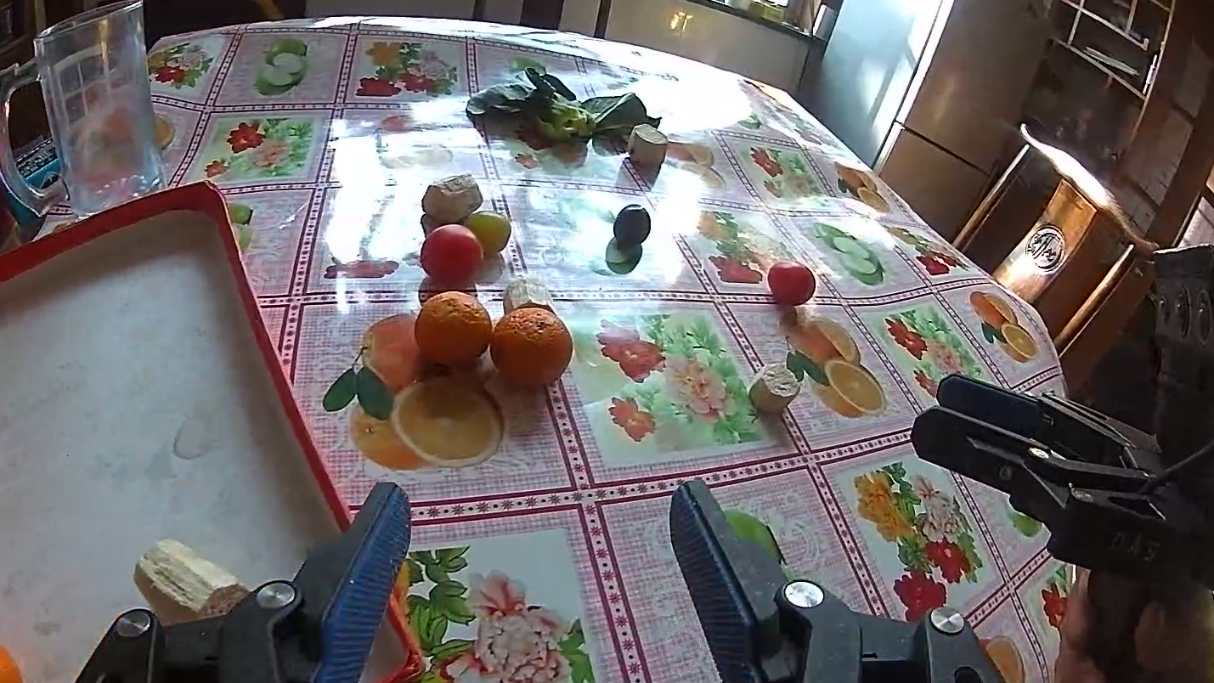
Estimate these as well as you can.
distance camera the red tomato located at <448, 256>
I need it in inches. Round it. 10
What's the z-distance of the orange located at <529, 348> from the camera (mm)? 222
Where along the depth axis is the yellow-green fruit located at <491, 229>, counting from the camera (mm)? 291
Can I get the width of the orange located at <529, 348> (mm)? 36
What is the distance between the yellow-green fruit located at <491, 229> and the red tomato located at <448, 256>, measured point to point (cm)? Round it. 4
